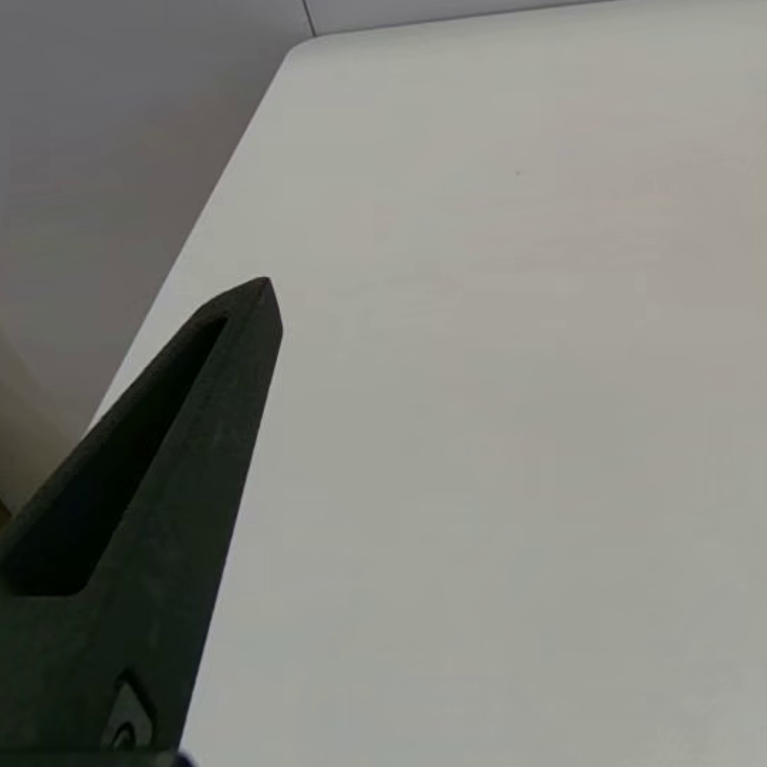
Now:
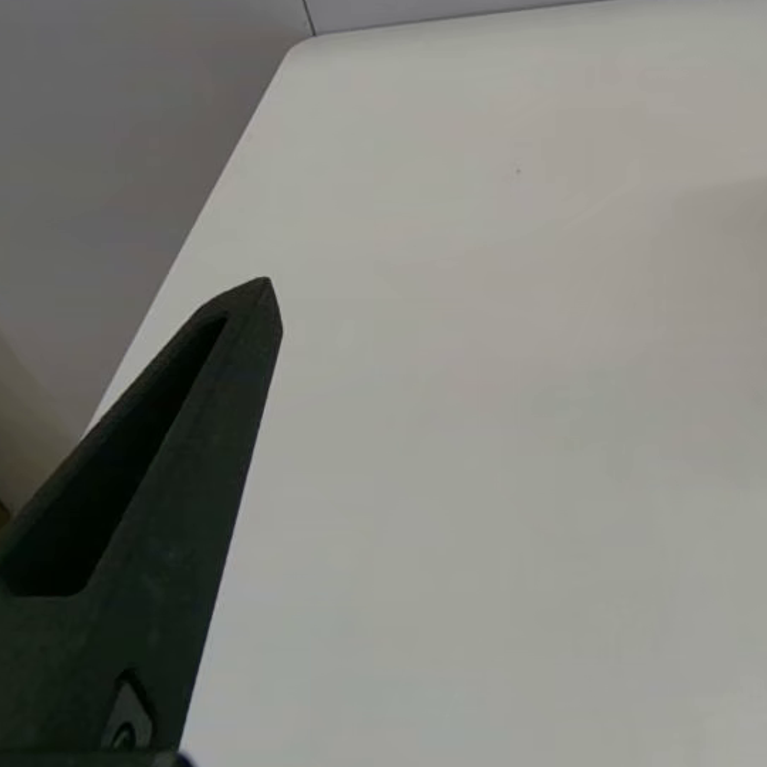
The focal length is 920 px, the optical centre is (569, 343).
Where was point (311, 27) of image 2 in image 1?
[311, 28]
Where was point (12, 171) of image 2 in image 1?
[13, 171]
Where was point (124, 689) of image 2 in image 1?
on the gripper
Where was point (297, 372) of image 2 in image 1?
[297, 371]
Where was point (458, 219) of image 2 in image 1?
[459, 217]
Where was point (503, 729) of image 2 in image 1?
[503, 729]
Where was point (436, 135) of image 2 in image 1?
[437, 133]
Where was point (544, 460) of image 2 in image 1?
[545, 459]
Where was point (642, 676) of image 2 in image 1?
[644, 676]
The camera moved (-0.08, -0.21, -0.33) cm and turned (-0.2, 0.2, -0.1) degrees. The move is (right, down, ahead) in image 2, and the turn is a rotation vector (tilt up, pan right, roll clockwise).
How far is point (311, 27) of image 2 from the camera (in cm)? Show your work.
Same point in image 1: (311, 28)
Lens distortion: small
Corrected for the turn = (311, 28) rotated by (0.2, -0.2, 0.1) degrees = (308, 24)
Disparity in x = 308 - 311 = -3 px, too small to triangulate
Depth by eye: about 67.3 cm
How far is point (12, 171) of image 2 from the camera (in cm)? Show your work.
Same point in image 1: (13, 171)
Lens distortion: small
Corrected for the turn = (13, 171) rotated by (0.2, -0.2, 0.1) degrees = (9, 166)
Disparity in y = 166 - 171 = -5 px, too small to triangulate
Depth by eye: about 73.2 cm
